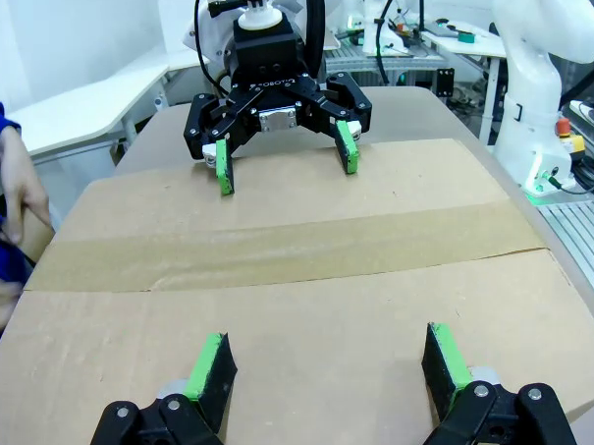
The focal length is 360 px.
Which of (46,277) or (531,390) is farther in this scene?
(46,277)

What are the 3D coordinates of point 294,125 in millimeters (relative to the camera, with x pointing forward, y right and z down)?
(293, -3, -82)

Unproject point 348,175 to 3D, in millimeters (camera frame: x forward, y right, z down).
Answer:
(261, 38, -35)

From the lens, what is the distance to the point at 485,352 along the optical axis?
132 mm

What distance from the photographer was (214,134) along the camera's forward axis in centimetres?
26.2

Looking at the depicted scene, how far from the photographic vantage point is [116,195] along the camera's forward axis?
27.5cm

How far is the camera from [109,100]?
89.0 centimetres

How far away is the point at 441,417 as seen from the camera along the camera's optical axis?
0.105 m

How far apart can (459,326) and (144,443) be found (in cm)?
13.4

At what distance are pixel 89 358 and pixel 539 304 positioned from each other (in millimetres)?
222

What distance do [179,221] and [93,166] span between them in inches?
68.41

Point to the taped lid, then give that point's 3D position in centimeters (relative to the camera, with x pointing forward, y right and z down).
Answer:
(280,245), at (21.0, -1.0, 1.3)

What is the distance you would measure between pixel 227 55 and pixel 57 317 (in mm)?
267

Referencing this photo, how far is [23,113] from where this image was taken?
1.085 metres

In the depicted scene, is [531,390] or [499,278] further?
[499,278]

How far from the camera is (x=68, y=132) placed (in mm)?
755

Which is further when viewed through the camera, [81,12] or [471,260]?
[81,12]

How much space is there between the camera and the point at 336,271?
18.3 cm
